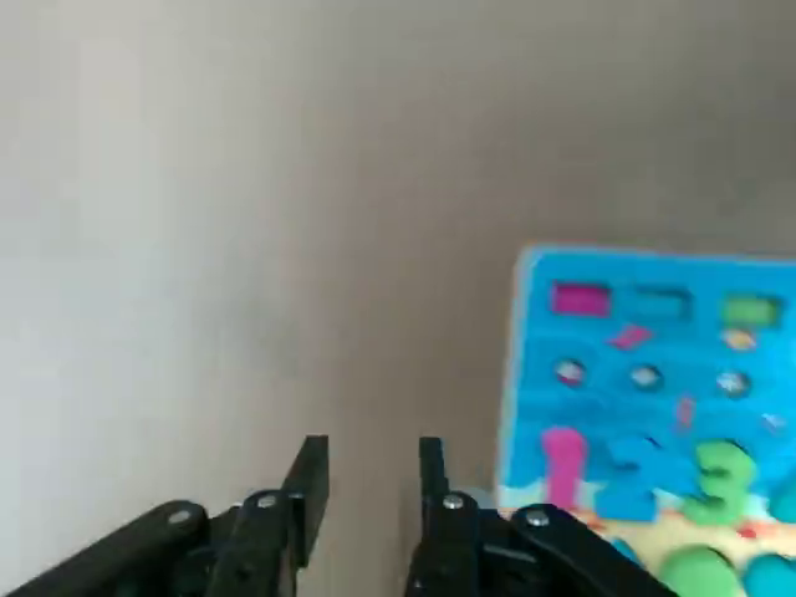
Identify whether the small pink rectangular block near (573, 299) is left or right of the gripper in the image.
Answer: Right.
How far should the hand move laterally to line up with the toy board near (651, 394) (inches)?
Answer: 4.5 inches right.
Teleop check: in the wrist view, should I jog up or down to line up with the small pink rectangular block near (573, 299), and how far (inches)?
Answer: 1.9 inches up.
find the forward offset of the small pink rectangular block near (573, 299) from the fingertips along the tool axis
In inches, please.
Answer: 2.1 inches.
